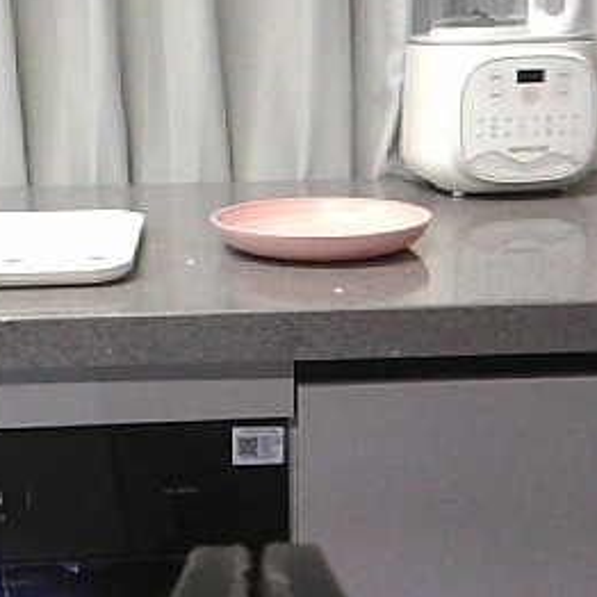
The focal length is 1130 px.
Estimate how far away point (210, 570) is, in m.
0.11
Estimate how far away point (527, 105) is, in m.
1.19
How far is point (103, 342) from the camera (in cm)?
80.4
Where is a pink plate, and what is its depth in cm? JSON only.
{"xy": [326, 217], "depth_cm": 108.1}
